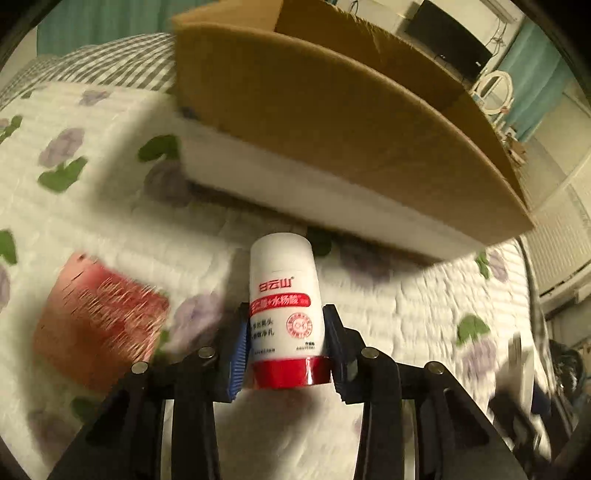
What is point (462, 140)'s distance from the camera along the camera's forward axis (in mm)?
60

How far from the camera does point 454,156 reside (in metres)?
0.067

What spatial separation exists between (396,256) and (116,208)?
0.565ft

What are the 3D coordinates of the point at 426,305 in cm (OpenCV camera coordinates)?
(9.4, 3.5, 12.9)

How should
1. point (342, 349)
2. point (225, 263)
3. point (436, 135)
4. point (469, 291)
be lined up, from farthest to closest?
point (469, 291), point (225, 263), point (342, 349), point (436, 135)

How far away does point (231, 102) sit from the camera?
0.215 feet

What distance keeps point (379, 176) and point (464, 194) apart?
0.049 m

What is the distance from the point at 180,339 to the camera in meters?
0.085

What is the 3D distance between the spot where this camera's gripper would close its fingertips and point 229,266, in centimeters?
4.5

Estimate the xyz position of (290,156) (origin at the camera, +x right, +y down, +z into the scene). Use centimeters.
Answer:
(0.1, -3.9, 8.7)

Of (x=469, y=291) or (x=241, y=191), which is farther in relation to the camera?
(x=469, y=291)

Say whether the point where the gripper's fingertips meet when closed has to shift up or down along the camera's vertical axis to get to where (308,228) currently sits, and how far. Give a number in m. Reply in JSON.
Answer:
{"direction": "up", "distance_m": 0.049}

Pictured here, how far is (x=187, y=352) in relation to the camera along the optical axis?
84 mm

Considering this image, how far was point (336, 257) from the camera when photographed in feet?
0.417

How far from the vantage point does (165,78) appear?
13.4cm

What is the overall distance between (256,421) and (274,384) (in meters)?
0.021

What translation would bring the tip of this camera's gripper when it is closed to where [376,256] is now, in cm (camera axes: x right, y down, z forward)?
(5.7, -3.2, 0.5)

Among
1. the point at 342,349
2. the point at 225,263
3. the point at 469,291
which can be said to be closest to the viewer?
the point at 342,349

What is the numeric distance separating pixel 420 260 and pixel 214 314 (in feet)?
0.465

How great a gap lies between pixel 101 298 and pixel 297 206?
4.22 inches

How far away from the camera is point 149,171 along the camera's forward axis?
0.351 feet

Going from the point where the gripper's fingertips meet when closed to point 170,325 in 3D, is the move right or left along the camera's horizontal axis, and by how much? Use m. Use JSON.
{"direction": "left", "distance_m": 0.051}

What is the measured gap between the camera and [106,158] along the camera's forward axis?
9.7 centimetres

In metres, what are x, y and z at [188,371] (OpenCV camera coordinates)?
(-0.033, 0.040, 0.064)

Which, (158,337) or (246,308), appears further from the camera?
(246,308)

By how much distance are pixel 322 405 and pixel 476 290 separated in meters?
0.165

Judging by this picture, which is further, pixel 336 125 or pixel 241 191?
pixel 241 191
